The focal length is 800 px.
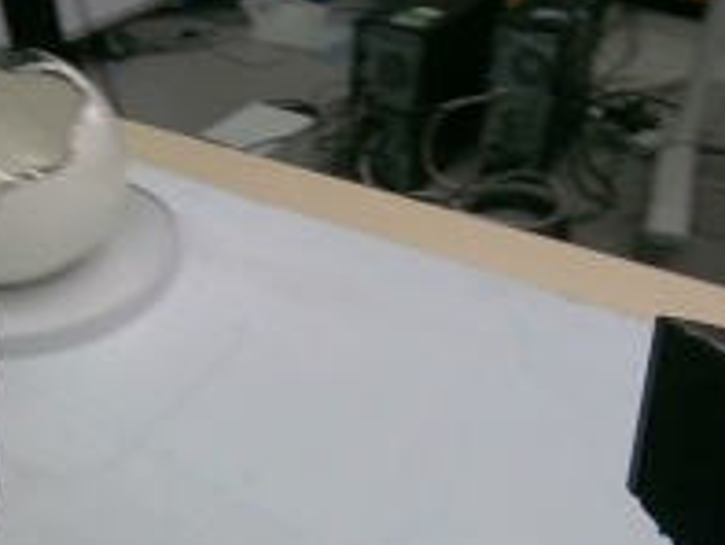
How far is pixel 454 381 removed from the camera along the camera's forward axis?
387 mm

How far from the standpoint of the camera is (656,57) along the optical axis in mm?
2389

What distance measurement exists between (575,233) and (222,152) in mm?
1209

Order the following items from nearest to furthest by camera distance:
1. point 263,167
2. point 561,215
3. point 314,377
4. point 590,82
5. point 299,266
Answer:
point 314,377 → point 299,266 → point 263,167 → point 561,215 → point 590,82

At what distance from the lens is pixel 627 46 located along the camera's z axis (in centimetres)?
244.1

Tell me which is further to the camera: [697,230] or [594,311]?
[697,230]

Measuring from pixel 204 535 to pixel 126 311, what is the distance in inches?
5.83

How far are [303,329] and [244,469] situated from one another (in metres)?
0.098

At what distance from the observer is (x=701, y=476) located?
93 millimetres

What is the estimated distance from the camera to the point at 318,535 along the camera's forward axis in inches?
12.24

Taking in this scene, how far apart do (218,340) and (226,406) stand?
0.049m

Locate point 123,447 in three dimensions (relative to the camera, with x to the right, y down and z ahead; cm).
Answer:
(-10.7, 7.8, 34.3)

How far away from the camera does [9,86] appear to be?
434 mm

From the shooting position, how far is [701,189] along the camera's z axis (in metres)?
1.833

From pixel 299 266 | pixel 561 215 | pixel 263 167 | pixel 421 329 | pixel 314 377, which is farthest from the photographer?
pixel 561 215

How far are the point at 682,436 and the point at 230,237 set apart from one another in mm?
406

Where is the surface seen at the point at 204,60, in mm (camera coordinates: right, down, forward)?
(-490, -647, 2452)

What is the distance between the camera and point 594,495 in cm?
33.5

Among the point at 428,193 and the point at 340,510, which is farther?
the point at 428,193

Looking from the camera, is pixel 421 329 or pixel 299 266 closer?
pixel 421 329

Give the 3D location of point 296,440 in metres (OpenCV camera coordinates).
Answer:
(-0.030, 0.074, 0.351)

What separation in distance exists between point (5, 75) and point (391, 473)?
303 millimetres

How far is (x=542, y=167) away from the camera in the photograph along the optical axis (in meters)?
1.822
